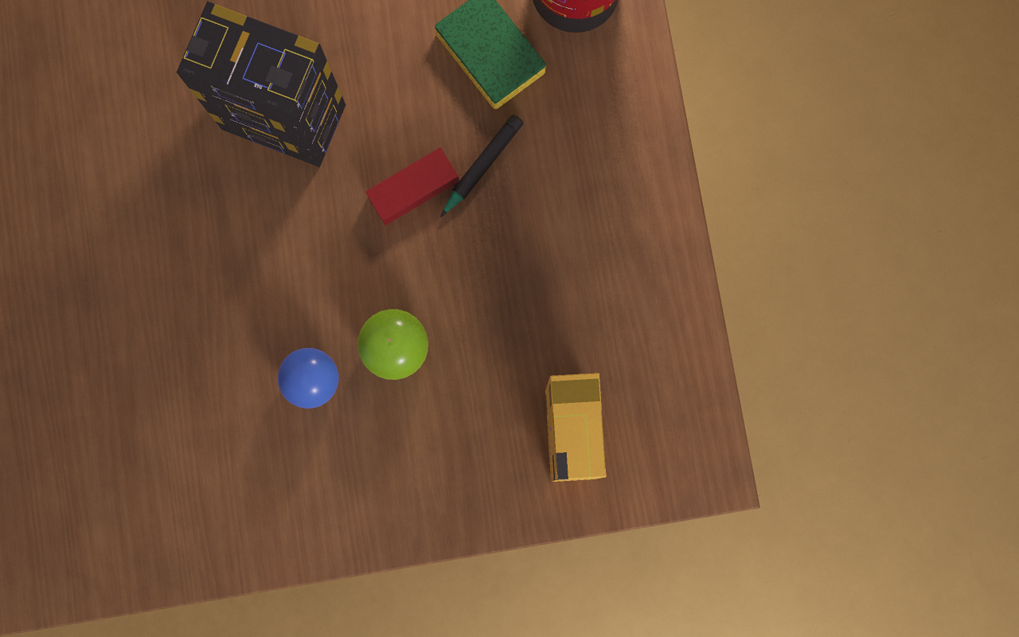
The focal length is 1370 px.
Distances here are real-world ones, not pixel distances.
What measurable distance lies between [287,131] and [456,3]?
246 millimetres

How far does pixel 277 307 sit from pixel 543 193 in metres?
0.281

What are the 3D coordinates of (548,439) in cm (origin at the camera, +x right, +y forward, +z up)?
(3.7, 128.6, -11.4)

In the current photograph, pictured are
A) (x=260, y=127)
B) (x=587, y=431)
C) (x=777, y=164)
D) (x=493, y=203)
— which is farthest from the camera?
(x=777, y=164)

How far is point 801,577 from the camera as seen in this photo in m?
2.027

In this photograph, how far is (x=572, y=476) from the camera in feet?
3.716

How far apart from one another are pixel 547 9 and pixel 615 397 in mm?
380

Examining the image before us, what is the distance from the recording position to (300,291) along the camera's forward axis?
1322 millimetres

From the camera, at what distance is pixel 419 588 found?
6.647ft

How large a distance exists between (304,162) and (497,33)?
0.226 metres

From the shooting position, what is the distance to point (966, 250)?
6.856 feet

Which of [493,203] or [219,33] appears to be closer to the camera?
[219,33]

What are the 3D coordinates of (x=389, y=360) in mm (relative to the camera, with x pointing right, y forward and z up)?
(-110, 1256, -38)

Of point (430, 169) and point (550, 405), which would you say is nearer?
point (550, 405)

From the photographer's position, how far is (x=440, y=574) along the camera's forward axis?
2.029 meters

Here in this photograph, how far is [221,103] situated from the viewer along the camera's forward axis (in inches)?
47.89

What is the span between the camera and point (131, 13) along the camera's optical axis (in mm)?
1358
